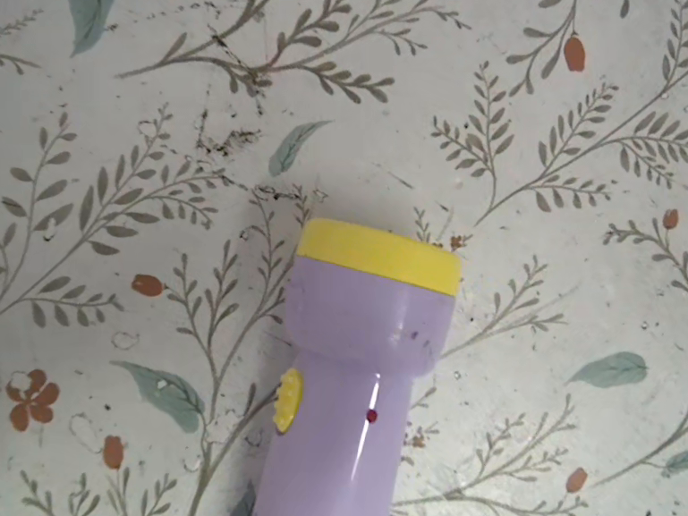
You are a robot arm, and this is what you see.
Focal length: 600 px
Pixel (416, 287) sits 15.8cm from the camera.
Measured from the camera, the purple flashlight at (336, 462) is 15.5cm away.
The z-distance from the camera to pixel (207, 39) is 18.8cm.
